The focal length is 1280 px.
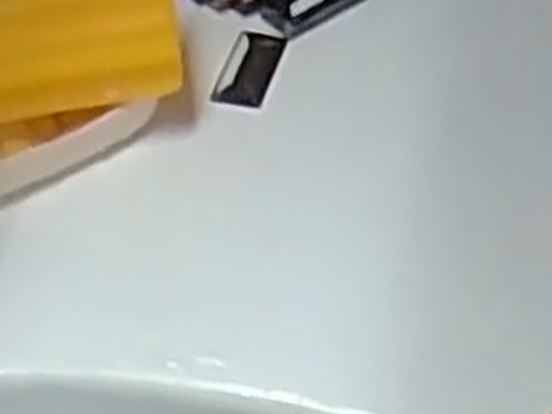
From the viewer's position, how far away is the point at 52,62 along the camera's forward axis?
563mm

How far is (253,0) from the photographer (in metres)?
0.674

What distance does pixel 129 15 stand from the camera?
56.9 cm

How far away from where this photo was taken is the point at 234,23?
2.229 ft

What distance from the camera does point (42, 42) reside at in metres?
0.562

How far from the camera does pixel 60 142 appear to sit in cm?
59.0

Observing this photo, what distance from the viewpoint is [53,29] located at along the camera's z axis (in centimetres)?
56.6

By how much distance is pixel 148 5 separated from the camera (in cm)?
57.5

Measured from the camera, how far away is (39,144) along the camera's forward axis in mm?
594
